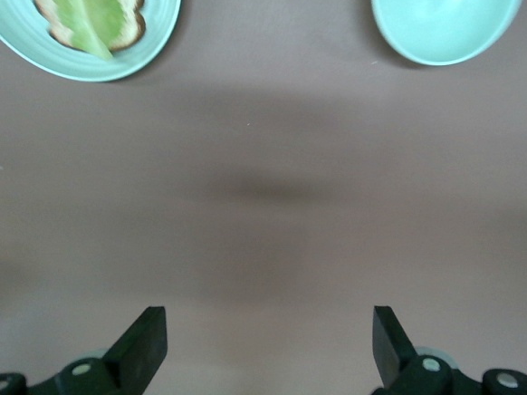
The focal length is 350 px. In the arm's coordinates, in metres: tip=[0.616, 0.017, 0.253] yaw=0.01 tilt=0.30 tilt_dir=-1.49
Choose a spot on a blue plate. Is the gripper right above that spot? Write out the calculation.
Blue plate: at (23, 25)
Where the gripper would land: (277, 148)
Gap right in the image ≈ -0.247 m
Gap up in the image ≈ 0.136 m
Image right, in the arm's axes = (cos(yaw), sin(yaw)) = (cos(0.01), sin(0.01)) = (1.000, 0.010)
Image up, in the arm's axes = (-sin(yaw), cos(yaw)) = (-0.010, 1.000)
Move = gap right · image right + gap up · image up = -0.247 · (1.000, 0.010) + 0.136 · (-0.010, 1.000) = (-0.248, 0.134) m
New position = tip + move = (0.616, 0.017) + (-0.248, 0.134) = (0.368, 0.151) m
Length of the move = √((-0.248)² + 0.134²) = 0.282 m
Lined up (within 0.02 m)? 0.282 ≥ 0.02, so no
